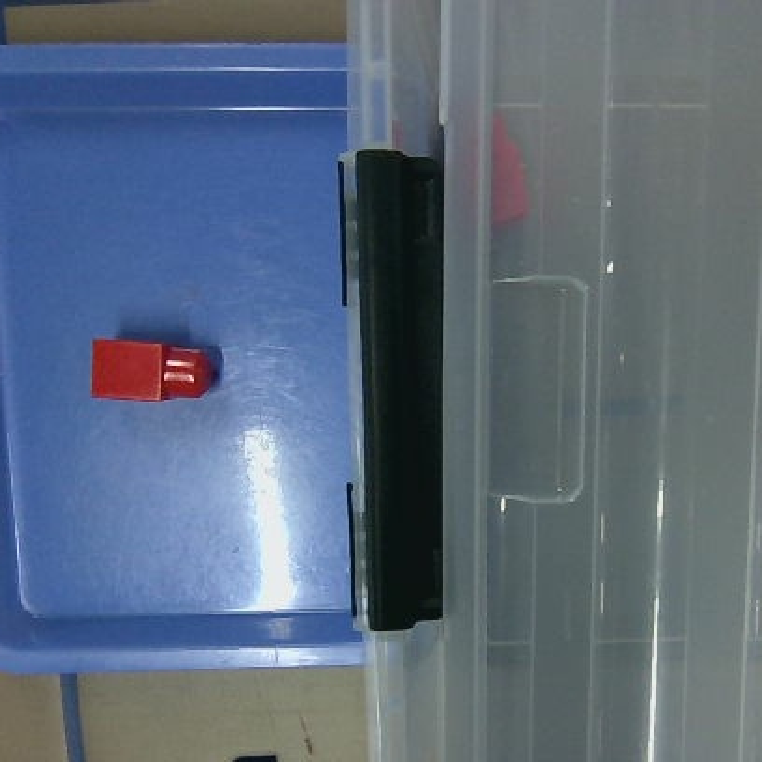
Q: open gripper how much for the red block?
A: Somewhere near 30 millimetres.
Q: Give me the depth of the red block.
A: The red block sits about 455 millimetres away.
